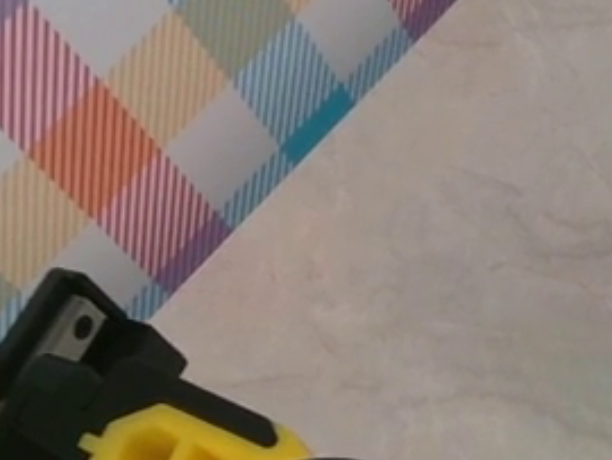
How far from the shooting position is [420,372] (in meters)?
0.568

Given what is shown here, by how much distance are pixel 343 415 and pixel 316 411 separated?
24mm

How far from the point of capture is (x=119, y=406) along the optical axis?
0.589ft

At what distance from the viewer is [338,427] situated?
0.574 metres

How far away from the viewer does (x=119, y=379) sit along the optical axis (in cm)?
18.3

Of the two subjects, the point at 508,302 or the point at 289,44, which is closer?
the point at 508,302

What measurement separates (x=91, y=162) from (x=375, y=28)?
309mm

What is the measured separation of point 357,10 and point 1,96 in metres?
0.347

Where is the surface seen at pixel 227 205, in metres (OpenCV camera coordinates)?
(-0.075, -0.023, 0.843)

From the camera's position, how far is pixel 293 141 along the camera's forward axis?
86.3 cm

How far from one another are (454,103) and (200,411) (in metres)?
0.591

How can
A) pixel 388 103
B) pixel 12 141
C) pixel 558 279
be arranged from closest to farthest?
pixel 558 279 → pixel 12 141 → pixel 388 103

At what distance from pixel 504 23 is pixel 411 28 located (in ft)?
0.474

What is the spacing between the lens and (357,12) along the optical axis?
857 millimetres

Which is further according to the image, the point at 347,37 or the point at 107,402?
the point at 347,37

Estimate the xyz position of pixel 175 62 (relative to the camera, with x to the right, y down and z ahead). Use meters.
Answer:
(-0.113, -0.145, 0.768)

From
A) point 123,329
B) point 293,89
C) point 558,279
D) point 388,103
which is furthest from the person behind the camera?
point 293,89

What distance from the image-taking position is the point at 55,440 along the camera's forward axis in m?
0.178

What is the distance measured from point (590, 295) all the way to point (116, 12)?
432 millimetres

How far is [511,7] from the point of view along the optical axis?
0.782 m

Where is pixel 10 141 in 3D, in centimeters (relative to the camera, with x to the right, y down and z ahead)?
(-24.0, -7.2, 70.9)

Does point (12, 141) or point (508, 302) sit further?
point (12, 141)

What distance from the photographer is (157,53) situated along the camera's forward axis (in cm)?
75.7
